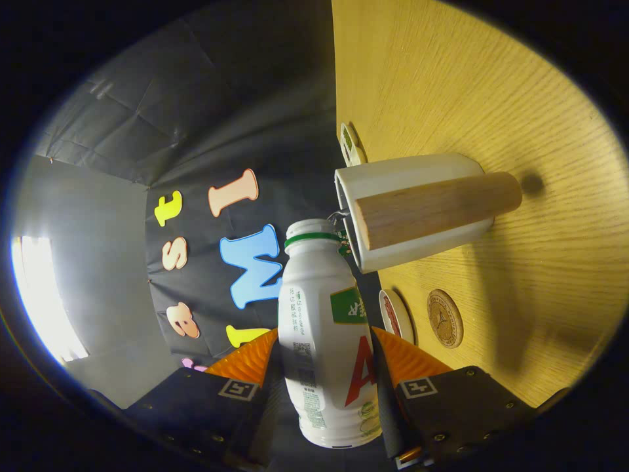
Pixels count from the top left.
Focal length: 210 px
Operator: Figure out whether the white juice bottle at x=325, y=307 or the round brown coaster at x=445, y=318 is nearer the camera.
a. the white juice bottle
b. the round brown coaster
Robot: a. the white juice bottle
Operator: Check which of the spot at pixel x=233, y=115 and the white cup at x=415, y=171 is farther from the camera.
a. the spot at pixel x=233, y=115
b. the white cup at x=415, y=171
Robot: a. the spot at pixel x=233, y=115
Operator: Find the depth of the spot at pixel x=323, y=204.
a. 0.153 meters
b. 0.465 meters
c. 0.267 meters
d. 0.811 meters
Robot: d. 0.811 meters
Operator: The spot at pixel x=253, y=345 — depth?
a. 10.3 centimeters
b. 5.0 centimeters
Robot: a. 10.3 centimeters
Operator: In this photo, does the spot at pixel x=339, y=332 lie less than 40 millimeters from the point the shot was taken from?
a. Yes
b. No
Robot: b. No
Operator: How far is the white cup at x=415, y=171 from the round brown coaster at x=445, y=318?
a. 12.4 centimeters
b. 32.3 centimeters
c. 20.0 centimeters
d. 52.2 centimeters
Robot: c. 20.0 centimeters
